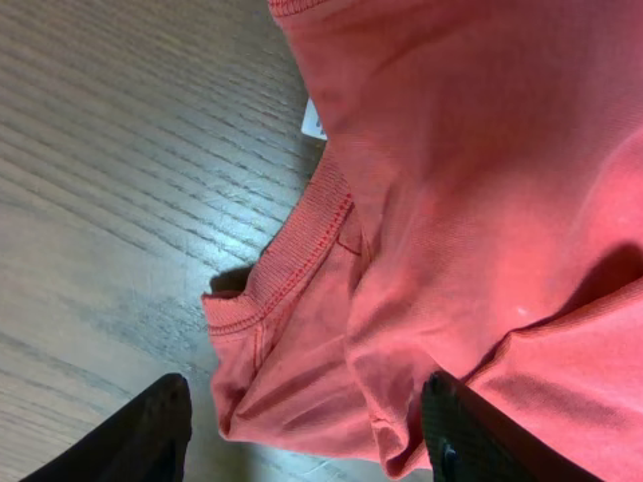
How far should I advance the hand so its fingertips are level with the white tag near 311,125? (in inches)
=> The white tag near 311,125 is 3.5 in ahead.
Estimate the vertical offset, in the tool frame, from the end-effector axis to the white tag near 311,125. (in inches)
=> It's 1.6 in up.
